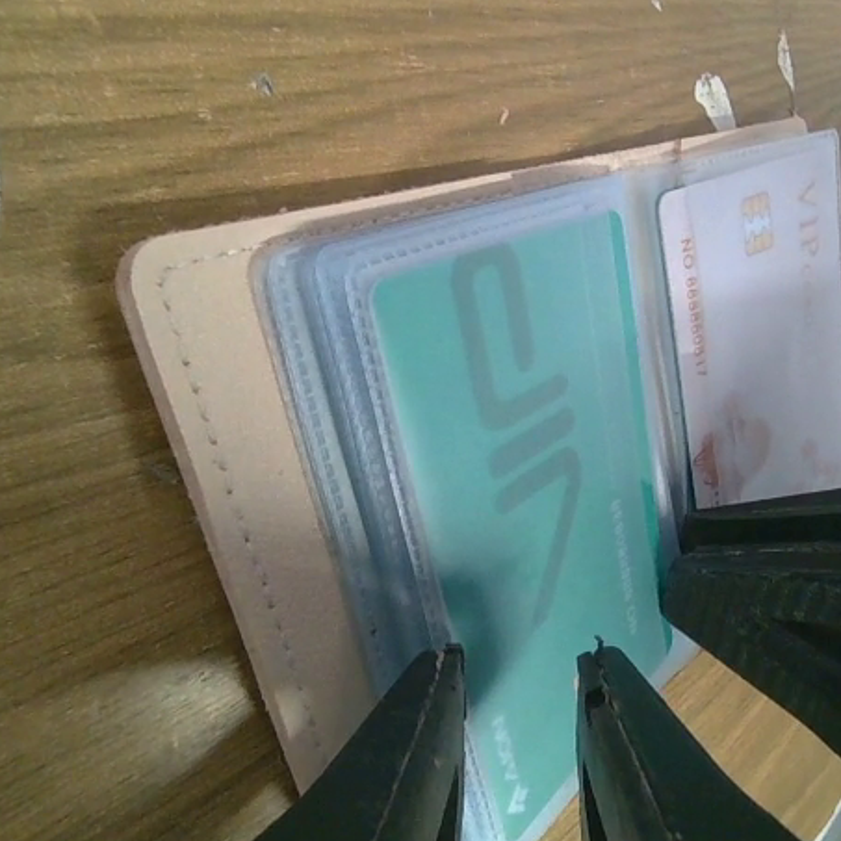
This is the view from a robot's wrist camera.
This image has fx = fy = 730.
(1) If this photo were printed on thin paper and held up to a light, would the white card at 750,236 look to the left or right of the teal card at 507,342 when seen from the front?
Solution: right
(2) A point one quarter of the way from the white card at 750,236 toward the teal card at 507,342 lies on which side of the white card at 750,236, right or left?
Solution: left
